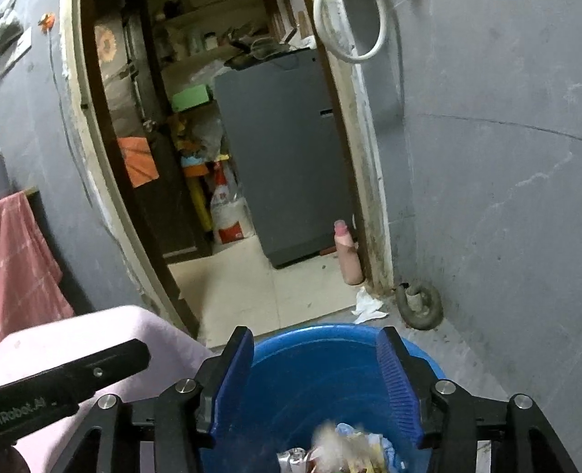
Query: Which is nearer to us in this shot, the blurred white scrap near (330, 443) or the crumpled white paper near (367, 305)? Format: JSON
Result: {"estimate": "blurred white scrap"}
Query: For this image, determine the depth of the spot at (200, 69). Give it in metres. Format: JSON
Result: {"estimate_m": 1.565}
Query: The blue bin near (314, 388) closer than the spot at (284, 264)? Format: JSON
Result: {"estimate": true}
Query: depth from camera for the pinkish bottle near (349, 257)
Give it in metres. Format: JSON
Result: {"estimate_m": 0.951}
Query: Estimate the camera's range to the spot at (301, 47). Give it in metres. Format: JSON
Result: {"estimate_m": 1.103}
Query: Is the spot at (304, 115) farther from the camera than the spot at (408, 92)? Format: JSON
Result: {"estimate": true}
